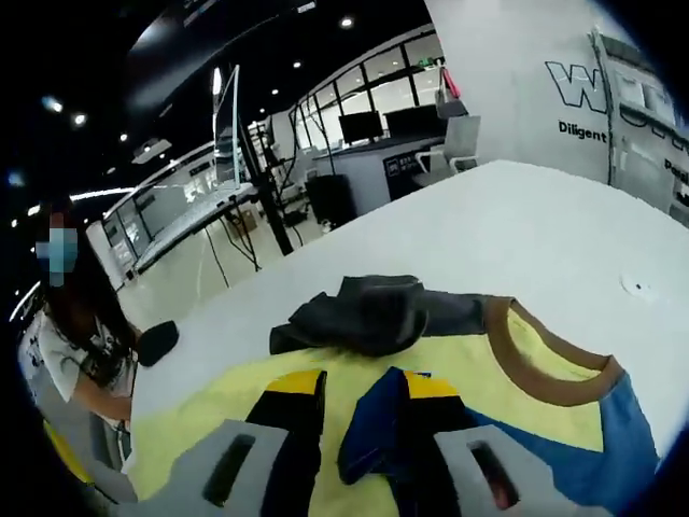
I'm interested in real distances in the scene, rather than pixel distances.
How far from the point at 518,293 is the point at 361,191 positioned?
2.11 meters

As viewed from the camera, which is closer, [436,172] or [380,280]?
[380,280]

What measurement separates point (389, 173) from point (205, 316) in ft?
6.10

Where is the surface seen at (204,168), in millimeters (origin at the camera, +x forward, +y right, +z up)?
(4323, -3863, 2552)

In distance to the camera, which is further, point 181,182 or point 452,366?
point 181,182

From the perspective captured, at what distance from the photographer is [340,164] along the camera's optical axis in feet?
7.00

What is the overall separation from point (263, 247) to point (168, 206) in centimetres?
362.9

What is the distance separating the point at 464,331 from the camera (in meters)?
0.17

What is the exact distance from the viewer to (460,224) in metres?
0.33

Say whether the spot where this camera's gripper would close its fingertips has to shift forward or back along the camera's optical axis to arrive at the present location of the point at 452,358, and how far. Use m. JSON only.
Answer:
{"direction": "forward", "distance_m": 0.025}

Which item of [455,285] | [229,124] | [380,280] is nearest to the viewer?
[455,285]

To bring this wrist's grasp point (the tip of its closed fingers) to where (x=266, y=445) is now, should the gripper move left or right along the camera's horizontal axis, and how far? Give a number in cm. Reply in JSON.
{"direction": "left", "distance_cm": 3.8}

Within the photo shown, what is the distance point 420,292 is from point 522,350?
3.83 inches

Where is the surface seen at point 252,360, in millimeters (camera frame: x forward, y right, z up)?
(198, -106, -90)

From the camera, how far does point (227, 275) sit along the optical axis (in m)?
2.22

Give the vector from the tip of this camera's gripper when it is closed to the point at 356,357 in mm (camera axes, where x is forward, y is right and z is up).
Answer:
(50, -12, -16)

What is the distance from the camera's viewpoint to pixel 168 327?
25.2cm

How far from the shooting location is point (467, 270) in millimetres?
235

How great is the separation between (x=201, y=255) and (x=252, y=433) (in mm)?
3837

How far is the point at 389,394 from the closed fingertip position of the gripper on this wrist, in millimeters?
35

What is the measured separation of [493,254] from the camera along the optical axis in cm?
24.5

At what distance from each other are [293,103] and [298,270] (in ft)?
20.34

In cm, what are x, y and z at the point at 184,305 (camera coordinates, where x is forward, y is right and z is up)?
(190.2, -186.0, -37.7)

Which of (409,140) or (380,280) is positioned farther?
(409,140)

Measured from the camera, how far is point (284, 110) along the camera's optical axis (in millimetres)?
4573

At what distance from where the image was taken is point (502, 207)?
1.129 feet

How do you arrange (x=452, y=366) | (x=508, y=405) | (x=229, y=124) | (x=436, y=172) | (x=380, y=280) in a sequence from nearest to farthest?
1. (x=508, y=405)
2. (x=452, y=366)
3. (x=380, y=280)
4. (x=229, y=124)
5. (x=436, y=172)
